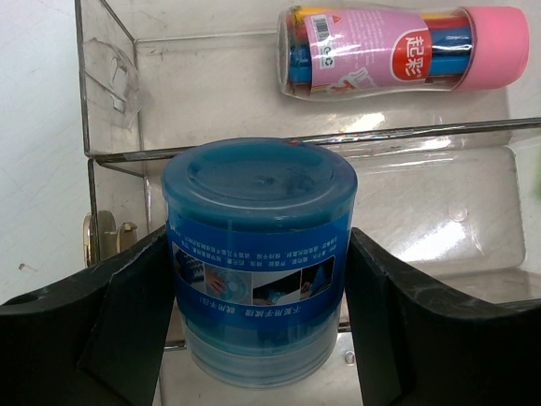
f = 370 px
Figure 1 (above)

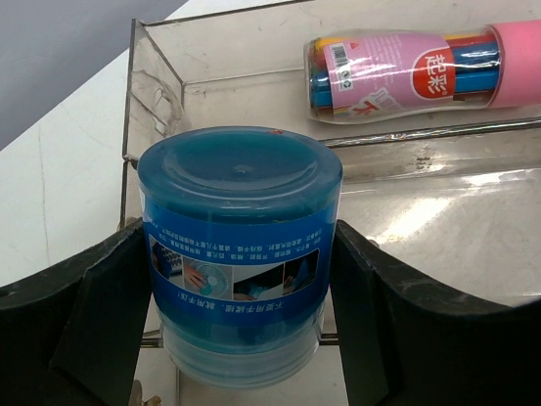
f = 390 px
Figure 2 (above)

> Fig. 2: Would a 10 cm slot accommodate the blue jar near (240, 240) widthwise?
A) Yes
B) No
A
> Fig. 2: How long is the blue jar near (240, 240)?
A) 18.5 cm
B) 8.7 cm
B
